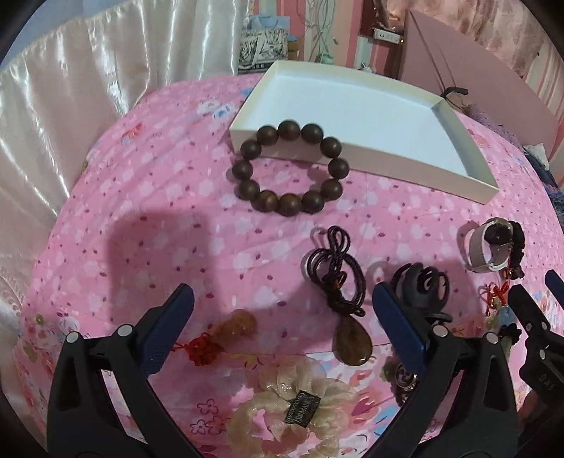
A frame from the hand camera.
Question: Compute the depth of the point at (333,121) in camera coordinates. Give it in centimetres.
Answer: approximately 25.9cm

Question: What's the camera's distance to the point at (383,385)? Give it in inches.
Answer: approximately 4.4in

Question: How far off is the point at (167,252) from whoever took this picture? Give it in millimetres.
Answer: approximately 166mm

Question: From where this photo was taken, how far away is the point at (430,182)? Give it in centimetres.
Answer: approximately 19.7cm

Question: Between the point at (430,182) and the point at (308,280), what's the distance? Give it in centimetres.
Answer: approximately 17.5cm

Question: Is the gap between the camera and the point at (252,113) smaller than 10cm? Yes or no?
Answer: no

